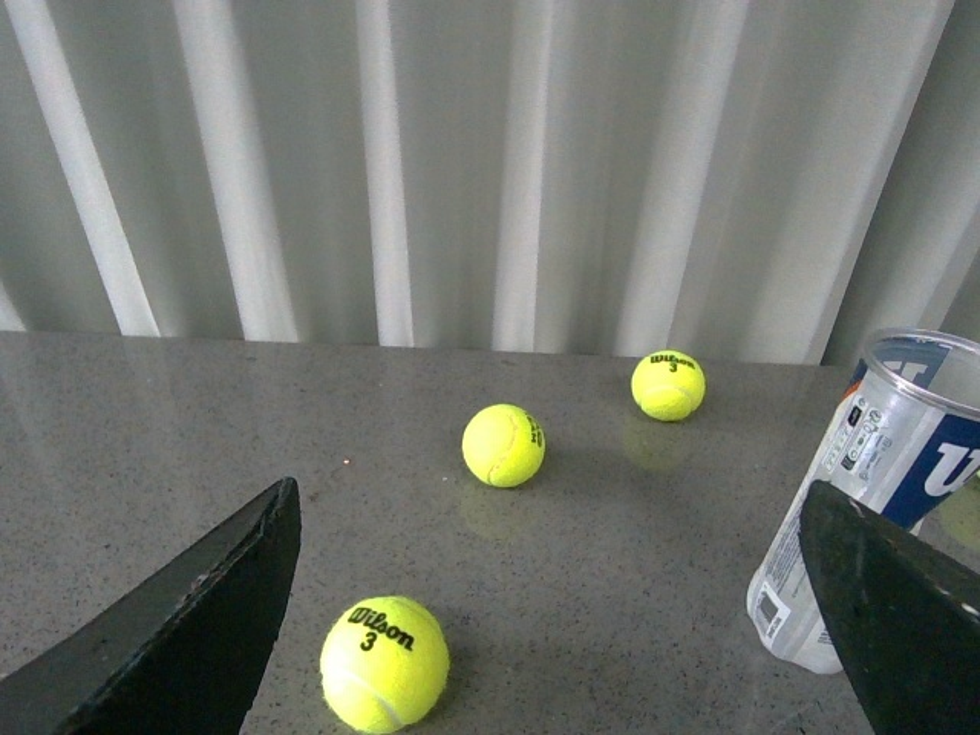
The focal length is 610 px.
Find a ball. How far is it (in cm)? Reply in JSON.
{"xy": [385, 663], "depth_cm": 30.8}
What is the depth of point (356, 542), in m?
0.45
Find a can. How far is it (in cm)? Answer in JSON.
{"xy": [881, 490], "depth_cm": 29.7}
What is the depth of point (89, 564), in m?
0.42
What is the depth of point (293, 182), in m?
0.63
